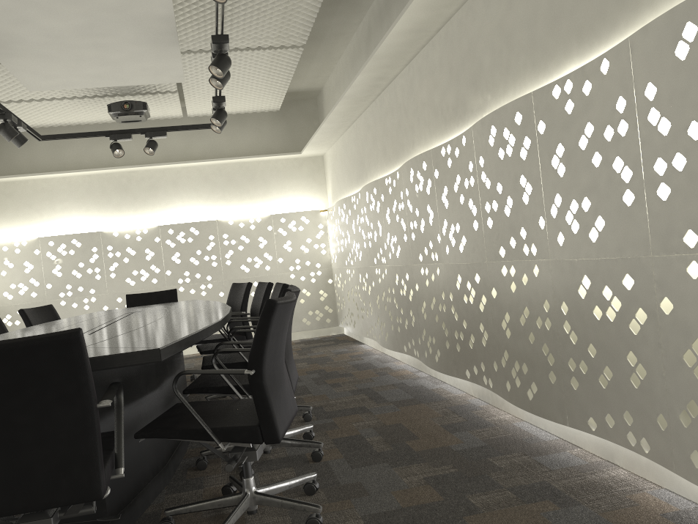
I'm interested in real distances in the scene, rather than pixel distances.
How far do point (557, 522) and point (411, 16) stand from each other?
95.9 inches

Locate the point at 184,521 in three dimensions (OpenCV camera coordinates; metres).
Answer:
(-0.58, 0.91, 2.26)

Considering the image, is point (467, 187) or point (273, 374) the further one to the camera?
point (467, 187)

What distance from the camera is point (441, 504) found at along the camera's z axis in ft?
7.10

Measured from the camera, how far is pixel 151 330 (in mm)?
2561

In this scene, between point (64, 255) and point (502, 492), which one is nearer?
point (502, 492)

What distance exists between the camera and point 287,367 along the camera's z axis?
2714mm

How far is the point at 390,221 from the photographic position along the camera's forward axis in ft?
15.4

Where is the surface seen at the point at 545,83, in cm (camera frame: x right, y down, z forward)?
(76, -70, 255)

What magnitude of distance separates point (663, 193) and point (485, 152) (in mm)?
1097

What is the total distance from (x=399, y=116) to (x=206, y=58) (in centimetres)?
165

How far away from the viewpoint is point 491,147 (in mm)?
2887

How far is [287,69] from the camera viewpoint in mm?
5530

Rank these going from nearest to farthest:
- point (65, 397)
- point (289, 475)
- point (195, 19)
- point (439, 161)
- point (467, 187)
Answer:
point (65, 397), point (289, 475), point (467, 187), point (439, 161), point (195, 19)

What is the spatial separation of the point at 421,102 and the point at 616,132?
2.04 metres

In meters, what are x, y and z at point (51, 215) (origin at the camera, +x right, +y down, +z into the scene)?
(-3.10, -0.49, 6.74)

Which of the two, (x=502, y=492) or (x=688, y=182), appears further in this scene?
(x=502, y=492)

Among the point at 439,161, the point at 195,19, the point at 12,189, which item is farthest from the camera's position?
the point at 12,189

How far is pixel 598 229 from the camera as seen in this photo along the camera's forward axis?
2165 mm

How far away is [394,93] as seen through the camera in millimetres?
4472

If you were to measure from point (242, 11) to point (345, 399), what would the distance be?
2.53 metres

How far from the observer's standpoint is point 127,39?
3488 millimetres

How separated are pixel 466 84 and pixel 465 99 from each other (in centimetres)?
7
